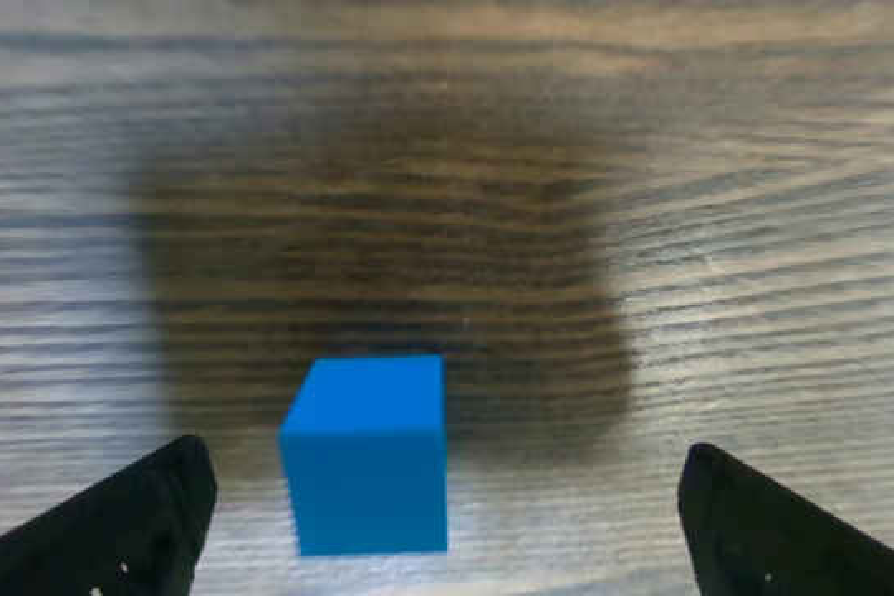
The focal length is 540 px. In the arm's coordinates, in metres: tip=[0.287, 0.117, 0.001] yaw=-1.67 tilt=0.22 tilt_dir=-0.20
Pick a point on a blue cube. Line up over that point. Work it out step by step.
Blue cube: pixel (360, 439)
Spot straight below the gripper: (446, 469)
Gap right in the picture ≈ -0.013 m
Gap up in the picture ≈ 0.014 m
Picture right, in the arm's axes = (cos(yaw), sin(yaw)) = (cos(-1.67), sin(-1.67)) = (-0.099, -0.995)
Picture up, in the arm's axes = (-sin(yaw), cos(yaw)) = (0.995, -0.099)
Move = gap right · picture right + gap up · picture up = -0.013 · (-0.099, -0.995) + 0.014 · (0.995, -0.099) = (0.015, 0.012) m
Target = tip + move = (0.287, 0.117) + (0.015, 0.012) = (0.302, 0.129) m
Distance to move = √(0.015² + 0.012²) = 0.019 m
Lined up before moving (within 0.02 m)? 0.019 < 0.02, so yes
